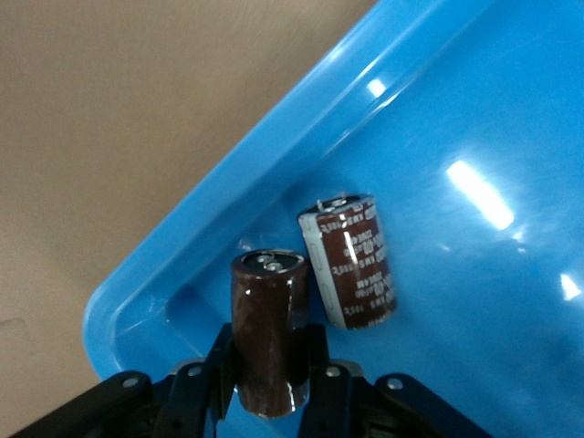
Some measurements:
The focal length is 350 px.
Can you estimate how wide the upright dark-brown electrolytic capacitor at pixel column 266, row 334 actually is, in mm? 28
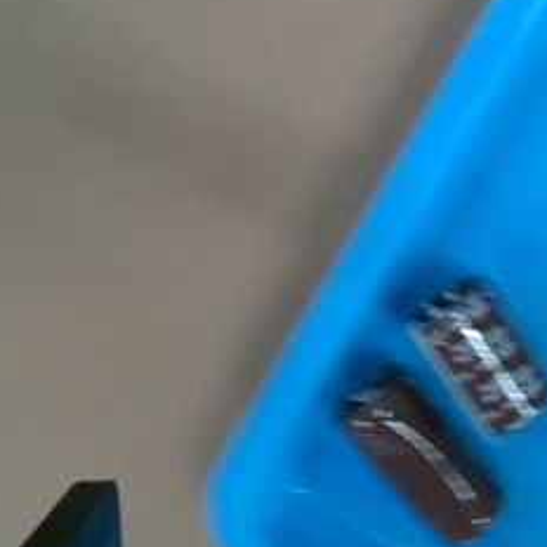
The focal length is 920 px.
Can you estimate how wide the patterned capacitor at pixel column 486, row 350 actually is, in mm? 27
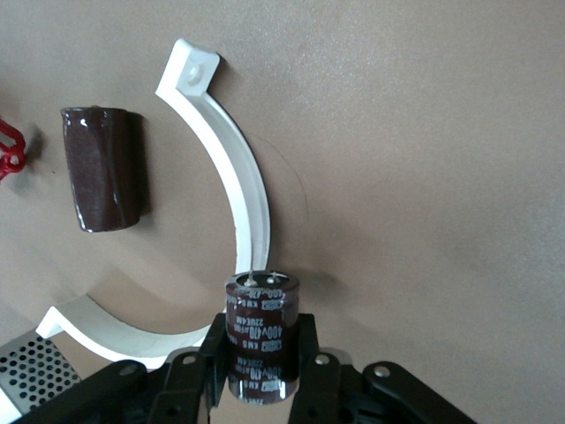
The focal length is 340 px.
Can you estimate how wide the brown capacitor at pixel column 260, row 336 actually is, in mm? 27
